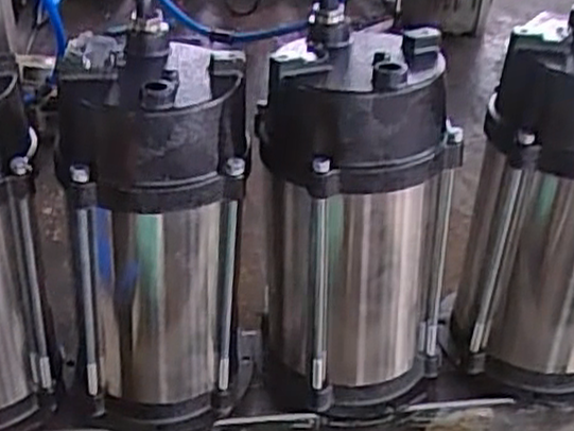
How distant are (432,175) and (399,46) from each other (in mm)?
98

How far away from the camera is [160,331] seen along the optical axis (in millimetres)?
550

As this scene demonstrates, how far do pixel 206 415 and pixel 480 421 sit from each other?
208 millimetres

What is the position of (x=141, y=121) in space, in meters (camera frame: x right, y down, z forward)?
(-0.081, -0.052, 0.444)

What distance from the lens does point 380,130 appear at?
47.9 cm

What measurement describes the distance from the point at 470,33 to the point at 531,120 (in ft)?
2.350

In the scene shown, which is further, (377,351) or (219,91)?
(377,351)

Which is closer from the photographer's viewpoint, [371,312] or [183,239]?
[183,239]

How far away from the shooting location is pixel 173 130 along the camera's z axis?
17.74 inches

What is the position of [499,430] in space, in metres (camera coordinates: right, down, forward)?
(0.162, 0.164, 0.629)

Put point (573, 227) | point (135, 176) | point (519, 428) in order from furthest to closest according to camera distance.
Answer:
point (519, 428)
point (573, 227)
point (135, 176)

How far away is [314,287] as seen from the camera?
54.8 centimetres

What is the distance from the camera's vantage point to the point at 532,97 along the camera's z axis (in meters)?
0.516

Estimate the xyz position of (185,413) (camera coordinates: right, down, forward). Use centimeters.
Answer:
(-7.3, 14.1, 57.4)

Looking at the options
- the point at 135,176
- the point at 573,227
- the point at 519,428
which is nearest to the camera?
the point at 135,176

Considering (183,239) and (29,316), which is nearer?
(183,239)

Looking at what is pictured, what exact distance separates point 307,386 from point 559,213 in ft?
0.703

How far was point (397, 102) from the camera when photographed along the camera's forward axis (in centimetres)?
47.7

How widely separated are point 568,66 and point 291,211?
0.197m

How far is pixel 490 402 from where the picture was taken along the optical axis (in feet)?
2.009

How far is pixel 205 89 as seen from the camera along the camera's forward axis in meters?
0.473

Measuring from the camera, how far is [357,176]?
48.9cm

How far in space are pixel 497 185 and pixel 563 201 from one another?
0.169 feet
